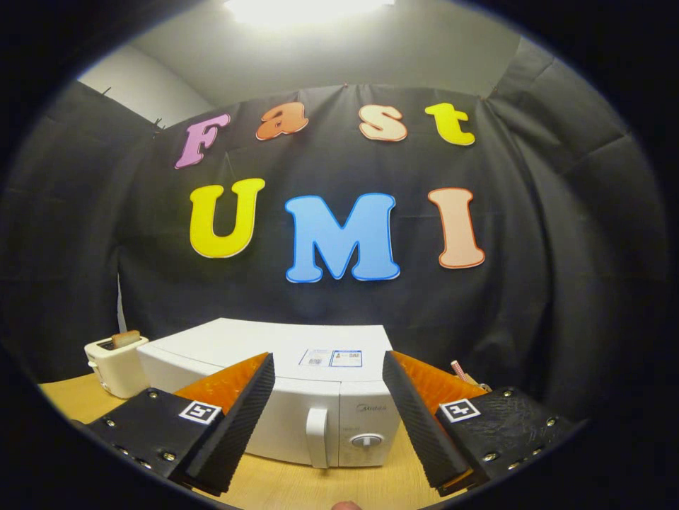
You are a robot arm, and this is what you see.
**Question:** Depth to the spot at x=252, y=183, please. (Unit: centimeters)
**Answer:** 78.1 centimeters, roughly.

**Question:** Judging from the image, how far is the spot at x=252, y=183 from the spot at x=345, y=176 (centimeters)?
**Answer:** My estimate is 34.1 centimeters.

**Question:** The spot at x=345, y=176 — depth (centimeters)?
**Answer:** Its depth is about 74.6 centimeters.

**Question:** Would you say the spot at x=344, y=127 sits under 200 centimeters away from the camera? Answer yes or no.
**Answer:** Yes

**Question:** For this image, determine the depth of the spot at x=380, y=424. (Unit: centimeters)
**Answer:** 18.6 centimeters from the camera.

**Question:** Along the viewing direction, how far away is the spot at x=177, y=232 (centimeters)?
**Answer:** That's 76.6 centimeters.

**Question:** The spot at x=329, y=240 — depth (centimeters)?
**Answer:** The depth is 70.9 centimeters.

